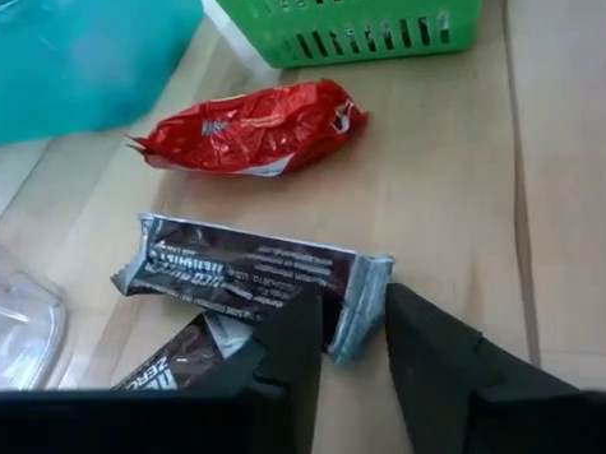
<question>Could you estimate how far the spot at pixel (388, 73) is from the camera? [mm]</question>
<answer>146 millimeters.</answer>
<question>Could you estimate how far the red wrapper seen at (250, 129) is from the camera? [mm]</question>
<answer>141 millimeters.</answer>
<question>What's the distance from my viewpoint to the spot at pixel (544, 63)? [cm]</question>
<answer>12.3 centimeters.</answer>
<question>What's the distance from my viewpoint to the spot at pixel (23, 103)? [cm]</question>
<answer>21.6 centimeters.</answer>
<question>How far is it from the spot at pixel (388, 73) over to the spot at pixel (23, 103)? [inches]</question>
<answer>7.4 inches.</answer>
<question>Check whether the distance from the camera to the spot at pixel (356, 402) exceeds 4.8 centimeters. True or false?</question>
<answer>True.</answer>
